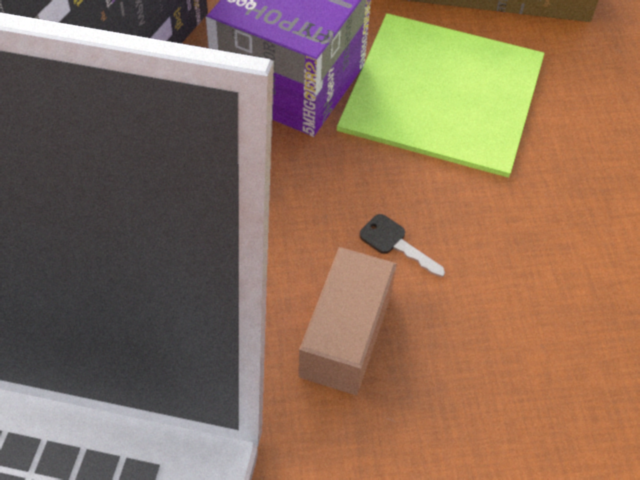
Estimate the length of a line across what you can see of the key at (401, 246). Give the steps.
Actual size ≈ 5.2 cm
Endpoints: (367, 223), (443, 275)
Apparent size = √((443 − 367)² + (275 − 223)²) = 92 px
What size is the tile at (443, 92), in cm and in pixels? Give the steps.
Actual size ≈ 10.5 cm
Endpoints: (362, 70), (526, 115)
Apparent size = √((526 − 362)² + (115 − 70)²) = 170 px
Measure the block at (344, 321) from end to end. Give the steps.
Actual size ≈ 6.8 cm
Endpoints: (324, 384), (367, 255)
Apparent size = √((367 − 324)² + (384 − 255)²) = 136 px
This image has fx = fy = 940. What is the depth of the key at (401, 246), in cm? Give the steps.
Distance from the camera = focal length × actual size / apparent size = 940 × 5.2 / 92 = 53.1 cm
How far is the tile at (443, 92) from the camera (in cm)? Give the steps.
Distance from the camera = focal length × actual size / apparent size = 940 × 10.5 / 170 = 58.1 cm
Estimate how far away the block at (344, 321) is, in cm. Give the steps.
Distance from the camera = focal length × actual size / apparent size = 940 × 6.8 / 136 = 47.0 cm
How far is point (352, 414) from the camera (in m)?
0.458
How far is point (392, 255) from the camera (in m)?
0.513
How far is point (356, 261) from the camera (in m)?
0.471
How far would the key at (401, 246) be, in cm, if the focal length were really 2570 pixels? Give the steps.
Distance from the camera = focal length × actual size / apparent size = 2570 × 5.2 / 92 = 145.3 cm
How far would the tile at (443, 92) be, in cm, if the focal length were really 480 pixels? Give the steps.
Distance from the camera = focal length × actual size / apparent size = 480 × 10.5 / 170 = 29.6 cm
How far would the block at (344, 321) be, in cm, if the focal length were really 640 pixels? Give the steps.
Distance from the camera = focal length × actual size / apparent size = 640 × 6.8 / 136 = 32.0 cm
